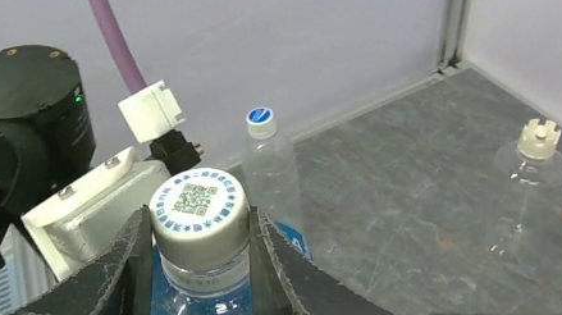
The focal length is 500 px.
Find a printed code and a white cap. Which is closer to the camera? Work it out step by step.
Printed code: pixel (195, 199), depth ≈ 14.0 cm
White cap: pixel (539, 137), depth ≈ 48.5 cm
Compare the depths: 14.0 < 48.5
Closer to the camera: printed code
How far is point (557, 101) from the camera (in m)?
0.738
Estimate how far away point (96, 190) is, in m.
0.169
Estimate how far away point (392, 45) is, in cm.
85.5
